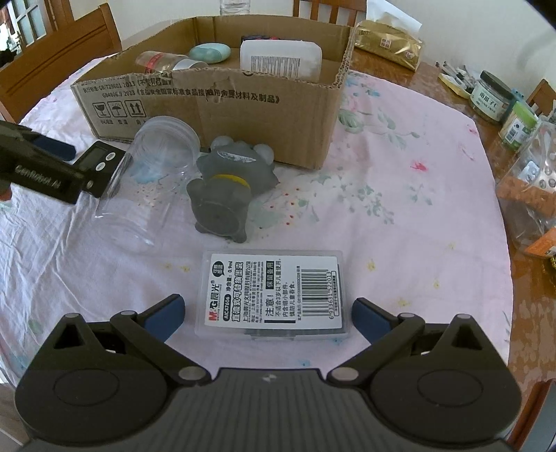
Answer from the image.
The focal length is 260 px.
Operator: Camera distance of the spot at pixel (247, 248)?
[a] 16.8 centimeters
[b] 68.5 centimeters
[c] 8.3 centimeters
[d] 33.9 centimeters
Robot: a
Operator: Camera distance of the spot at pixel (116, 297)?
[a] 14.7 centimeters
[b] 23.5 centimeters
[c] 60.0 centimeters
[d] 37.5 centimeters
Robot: a
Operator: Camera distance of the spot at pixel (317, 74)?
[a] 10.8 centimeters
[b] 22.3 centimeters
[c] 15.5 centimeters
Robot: b
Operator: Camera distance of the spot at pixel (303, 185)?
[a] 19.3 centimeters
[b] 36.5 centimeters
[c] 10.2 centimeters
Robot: a
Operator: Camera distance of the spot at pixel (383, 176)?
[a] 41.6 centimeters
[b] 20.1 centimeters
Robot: b
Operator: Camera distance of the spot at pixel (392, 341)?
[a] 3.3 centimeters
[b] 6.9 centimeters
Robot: b
